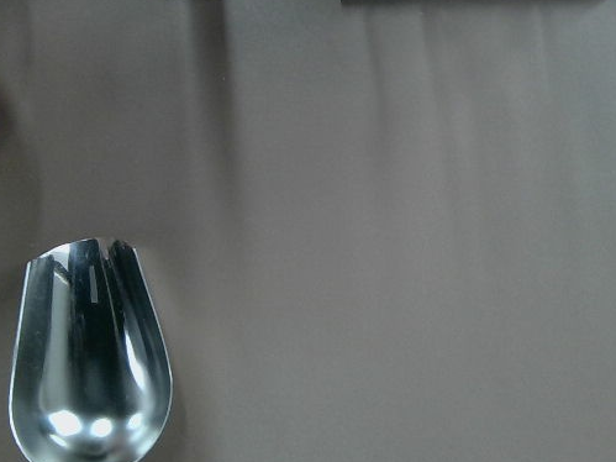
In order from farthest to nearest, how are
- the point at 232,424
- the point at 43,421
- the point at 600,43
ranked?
the point at 600,43, the point at 232,424, the point at 43,421

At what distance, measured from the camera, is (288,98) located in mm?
398

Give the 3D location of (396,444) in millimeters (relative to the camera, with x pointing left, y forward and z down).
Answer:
(-60, 390, 144)

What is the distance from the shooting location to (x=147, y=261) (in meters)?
0.39

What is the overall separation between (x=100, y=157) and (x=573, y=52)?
1.129 ft

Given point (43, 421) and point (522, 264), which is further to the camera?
point (522, 264)

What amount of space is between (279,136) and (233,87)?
0.05 metres

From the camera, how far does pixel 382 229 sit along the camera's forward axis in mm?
397

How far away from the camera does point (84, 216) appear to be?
386 millimetres

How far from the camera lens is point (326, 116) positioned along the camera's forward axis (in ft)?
1.31

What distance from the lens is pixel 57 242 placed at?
1.263 feet

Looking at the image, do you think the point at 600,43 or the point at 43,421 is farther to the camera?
the point at 600,43

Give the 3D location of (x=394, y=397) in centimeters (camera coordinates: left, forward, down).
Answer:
(-5.9, 39.1, 11.3)

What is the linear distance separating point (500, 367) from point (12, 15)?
1.365ft

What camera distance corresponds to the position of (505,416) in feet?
1.29

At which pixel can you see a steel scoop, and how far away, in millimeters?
(94, 356), 355 millimeters

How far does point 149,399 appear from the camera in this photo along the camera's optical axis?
1.155 ft

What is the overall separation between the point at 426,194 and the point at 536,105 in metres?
0.10
